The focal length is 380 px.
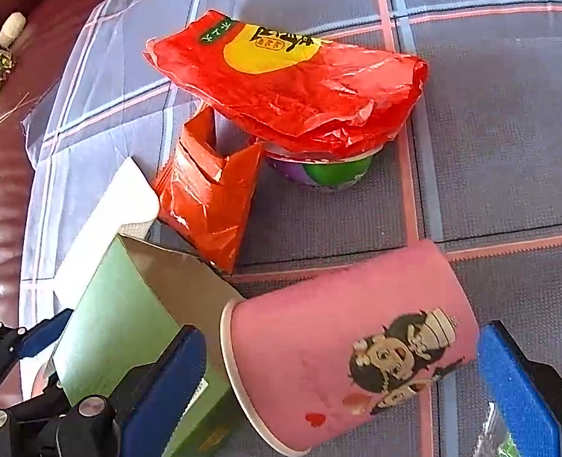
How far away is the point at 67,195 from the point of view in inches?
12.01

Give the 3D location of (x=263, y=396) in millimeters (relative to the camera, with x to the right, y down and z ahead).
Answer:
(-8, 58, 122)

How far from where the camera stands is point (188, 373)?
10.3 cm

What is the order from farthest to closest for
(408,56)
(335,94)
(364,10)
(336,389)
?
(364,10) → (335,94) → (408,56) → (336,389)

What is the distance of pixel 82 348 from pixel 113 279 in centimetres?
4.5

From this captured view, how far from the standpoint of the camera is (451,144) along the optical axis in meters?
0.175

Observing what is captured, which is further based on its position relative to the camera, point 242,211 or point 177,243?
point 177,243

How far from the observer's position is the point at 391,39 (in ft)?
0.669

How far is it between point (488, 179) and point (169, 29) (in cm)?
29.5

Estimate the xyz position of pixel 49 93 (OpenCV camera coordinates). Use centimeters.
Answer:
(-33.8, -18.6, 44.0)

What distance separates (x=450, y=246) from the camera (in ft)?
0.545

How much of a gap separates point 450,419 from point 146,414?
138 mm

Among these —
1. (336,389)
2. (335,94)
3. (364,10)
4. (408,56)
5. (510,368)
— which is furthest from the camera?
(364,10)

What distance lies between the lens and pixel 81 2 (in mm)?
541

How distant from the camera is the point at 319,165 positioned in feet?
0.578

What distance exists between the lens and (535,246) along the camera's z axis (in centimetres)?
14.7

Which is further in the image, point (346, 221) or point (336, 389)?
point (346, 221)

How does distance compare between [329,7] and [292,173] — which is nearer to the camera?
[292,173]

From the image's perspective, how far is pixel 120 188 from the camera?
271mm

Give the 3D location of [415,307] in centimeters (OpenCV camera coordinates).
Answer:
(4.4, 2.7, 11.8)

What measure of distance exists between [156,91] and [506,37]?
257 mm

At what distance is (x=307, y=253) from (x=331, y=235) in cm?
1.6

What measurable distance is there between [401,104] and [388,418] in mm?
150
